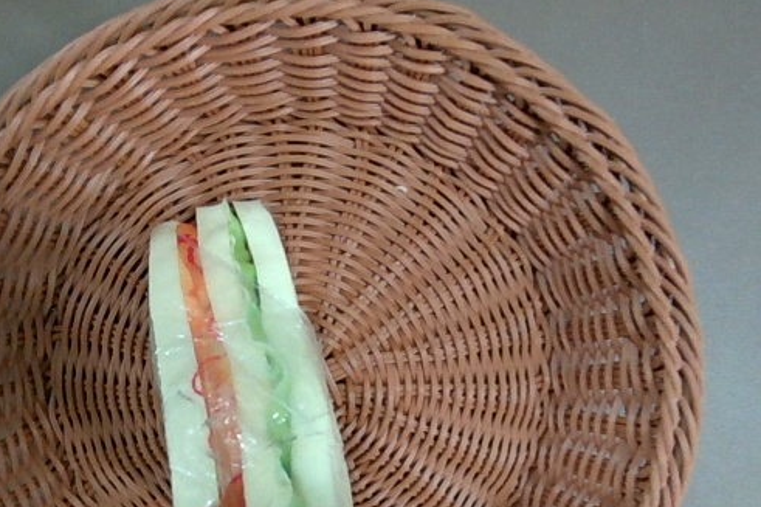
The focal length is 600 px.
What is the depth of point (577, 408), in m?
0.243
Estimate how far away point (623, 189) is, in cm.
20.4
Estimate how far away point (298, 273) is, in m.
0.249
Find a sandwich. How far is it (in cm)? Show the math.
Position in the image: (248, 430)
Opposite edges: (165, 431), (331, 411)
Size in the image = √((331 - 165)² + (431 - 411)²) = 167 px
Real size ≈ 5.0 cm
Distance = focal length · real size / size in the image = 600 · 5.0 / 167 = 18.0 cm
